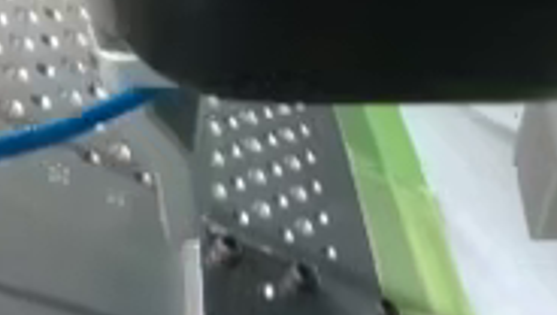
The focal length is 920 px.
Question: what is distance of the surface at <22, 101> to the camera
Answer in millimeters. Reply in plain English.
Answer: Seen from the camera, the surface at <22, 101> lies at a depth of 319 mm.

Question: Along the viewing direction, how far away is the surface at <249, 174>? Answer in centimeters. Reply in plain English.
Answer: The range from the camera to the surface at <249, 174> is 36.8 cm.

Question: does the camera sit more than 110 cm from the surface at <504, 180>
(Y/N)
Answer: N

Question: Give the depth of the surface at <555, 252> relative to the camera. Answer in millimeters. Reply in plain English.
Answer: From where the picture was taken, the surface at <555, 252> is about 487 mm away.

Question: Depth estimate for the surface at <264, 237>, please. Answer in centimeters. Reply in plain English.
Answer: The camera is separated from the surface at <264, 237> by 34.1 cm.

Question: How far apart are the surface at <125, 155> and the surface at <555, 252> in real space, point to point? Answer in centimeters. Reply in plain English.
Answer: The estimated distance from the surface at <555, 252> to the surface at <125, 155> is 26.0 cm.

